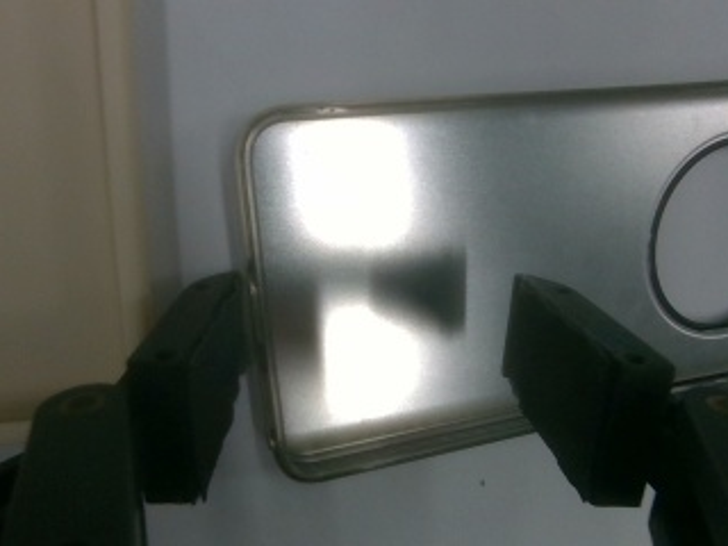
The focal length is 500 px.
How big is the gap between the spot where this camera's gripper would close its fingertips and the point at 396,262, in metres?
0.011

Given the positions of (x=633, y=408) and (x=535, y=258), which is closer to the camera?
(x=633, y=408)

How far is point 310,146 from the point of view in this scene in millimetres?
103

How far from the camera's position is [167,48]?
9.2 cm

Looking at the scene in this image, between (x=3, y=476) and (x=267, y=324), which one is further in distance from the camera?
(x=267, y=324)

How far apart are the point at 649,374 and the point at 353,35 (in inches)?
3.23

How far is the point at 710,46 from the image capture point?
0.426 ft

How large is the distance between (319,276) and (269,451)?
0.142ft

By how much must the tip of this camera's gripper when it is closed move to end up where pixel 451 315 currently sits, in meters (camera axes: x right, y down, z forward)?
(0.020, 0.004, 0.010)

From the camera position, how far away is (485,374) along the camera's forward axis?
5.09 inches

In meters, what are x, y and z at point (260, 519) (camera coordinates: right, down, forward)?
(-0.025, 0.060, 0.118)

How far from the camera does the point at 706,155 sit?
137 millimetres

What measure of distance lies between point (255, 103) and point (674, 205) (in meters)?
0.113

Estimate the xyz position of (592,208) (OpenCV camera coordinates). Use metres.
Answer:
(0.058, -0.017, 0.129)

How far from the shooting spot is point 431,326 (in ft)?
0.399

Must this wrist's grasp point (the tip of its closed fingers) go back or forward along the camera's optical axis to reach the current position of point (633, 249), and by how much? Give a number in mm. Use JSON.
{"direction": "forward", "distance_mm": 23}

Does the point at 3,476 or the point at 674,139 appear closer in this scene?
the point at 3,476

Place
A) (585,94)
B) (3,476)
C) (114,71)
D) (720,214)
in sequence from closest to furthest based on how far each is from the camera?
(3,476) → (114,71) → (585,94) → (720,214)

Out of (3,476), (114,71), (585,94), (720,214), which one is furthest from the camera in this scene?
(720,214)

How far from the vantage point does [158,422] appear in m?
0.063

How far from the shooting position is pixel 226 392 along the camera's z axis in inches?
3.04

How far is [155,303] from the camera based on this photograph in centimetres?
10.0

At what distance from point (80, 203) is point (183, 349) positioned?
0.047 m

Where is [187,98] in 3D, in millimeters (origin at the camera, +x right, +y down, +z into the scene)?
(-35, -34, 95)

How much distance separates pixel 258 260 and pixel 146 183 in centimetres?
2.7

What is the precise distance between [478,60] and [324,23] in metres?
0.036

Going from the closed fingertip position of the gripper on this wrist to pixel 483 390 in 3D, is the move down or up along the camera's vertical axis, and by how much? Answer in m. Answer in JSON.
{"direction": "down", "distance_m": 0.024}
